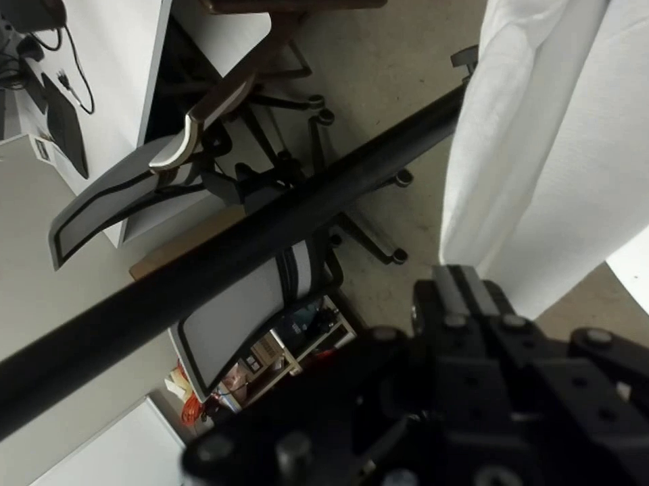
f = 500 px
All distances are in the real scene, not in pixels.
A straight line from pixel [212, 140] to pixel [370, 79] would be sixty-seven centimetres long.
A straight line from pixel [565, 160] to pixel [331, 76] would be one hundred ninety-five centimetres long.
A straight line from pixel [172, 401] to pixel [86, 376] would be two hundred thirteen centimetres long.
